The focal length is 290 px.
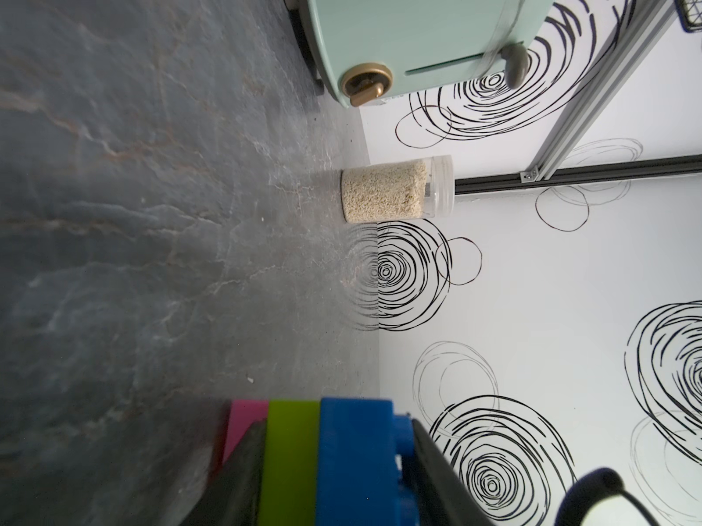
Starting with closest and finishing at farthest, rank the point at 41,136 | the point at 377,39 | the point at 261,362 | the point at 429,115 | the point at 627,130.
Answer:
the point at 41,136
the point at 261,362
the point at 377,39
the point at 429,115
the point at 627,130

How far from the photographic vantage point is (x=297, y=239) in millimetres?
194

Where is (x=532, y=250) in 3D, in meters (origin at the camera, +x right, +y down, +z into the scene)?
(0.446, -0.029, 0.759)

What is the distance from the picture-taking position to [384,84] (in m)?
0.229

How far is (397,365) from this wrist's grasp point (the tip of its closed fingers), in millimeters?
677

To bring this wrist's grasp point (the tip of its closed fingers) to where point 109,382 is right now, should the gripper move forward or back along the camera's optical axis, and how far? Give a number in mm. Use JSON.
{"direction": "back", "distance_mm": 29}

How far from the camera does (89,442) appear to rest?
0.061 m

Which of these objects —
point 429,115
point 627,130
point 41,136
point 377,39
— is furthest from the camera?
point 627,130

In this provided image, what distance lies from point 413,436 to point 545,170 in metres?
0.831

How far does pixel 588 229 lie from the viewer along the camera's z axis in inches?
29.50

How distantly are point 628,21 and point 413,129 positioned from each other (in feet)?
1.072

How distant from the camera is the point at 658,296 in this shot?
686mm

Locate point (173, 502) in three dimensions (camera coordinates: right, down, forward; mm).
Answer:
(-53, 66, 83)

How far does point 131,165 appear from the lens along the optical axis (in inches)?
2.91

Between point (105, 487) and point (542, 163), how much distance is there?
0.890 m

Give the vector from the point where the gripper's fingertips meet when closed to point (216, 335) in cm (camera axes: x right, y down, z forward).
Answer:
(-4.4, -2.6, 1.1)

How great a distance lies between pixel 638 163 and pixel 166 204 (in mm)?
1001

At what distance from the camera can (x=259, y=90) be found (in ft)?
0.489

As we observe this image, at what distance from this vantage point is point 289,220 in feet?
0.597

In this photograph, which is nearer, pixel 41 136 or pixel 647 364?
pixel 41 136

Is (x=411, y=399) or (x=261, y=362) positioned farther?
(x=411, y=399)

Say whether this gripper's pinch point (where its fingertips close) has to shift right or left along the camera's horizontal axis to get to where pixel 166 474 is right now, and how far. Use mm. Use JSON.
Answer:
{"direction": "left", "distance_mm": 47}

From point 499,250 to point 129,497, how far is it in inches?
32.54

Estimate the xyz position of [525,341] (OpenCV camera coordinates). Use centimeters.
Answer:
(40.0, 17.1, 70.6)

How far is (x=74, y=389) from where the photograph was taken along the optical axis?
58 millimetres

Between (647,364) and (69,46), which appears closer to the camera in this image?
(69,46)
